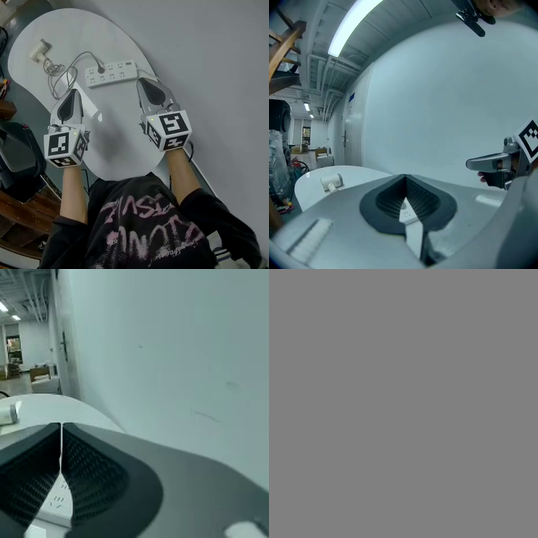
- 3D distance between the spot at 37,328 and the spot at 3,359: 116.5cm
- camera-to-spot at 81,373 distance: 99.9cm
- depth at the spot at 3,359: 330.9cm
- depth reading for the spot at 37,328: 343.4cm
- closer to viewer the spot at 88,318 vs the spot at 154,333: the spot at 154,333
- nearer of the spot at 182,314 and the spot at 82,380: the spot at 182,314
